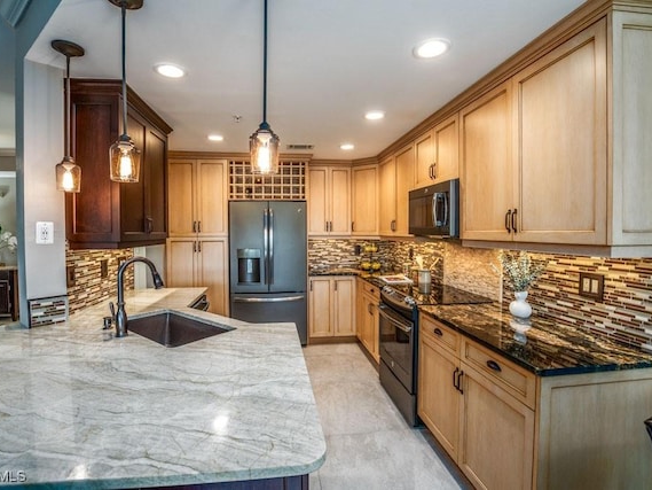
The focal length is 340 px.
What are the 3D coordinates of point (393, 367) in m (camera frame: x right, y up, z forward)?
(0.55, -1.00, 2.82)

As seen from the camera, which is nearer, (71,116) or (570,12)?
(570,12)

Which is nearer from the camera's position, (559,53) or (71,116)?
(559,53)

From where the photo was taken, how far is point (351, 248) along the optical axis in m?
4.64

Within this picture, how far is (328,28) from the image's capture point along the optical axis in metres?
1.54

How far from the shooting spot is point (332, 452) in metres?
2.21

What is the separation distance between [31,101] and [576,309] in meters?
3.10

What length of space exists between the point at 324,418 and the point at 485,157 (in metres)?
2.15

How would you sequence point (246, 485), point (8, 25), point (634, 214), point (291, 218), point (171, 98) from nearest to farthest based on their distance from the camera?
1. point (246, 485)
2. point (634, 214)
3. point (8, 25)
4. point (171, 98)
5. point (291, 218)

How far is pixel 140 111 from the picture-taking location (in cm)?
234

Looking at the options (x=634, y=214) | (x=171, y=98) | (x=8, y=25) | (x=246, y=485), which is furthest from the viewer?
(x=171, y=98)

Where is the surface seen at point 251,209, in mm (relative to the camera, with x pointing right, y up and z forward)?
(-862, 409, 3890)

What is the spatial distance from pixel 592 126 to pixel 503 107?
1.92 ft

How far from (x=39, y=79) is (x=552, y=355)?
2.87 metres

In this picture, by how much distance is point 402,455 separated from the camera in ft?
7.23

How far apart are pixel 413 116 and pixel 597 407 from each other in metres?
2.20

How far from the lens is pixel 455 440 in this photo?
1.95 m

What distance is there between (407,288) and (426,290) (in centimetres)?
17

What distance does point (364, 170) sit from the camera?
430cm

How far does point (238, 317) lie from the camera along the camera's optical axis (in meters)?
3.82

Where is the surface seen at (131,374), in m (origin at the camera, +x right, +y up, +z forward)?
(-0.70, -0.47, 1.20)

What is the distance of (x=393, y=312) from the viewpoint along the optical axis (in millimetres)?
2764

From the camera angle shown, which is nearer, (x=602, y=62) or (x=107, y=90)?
(x=602, y=62)
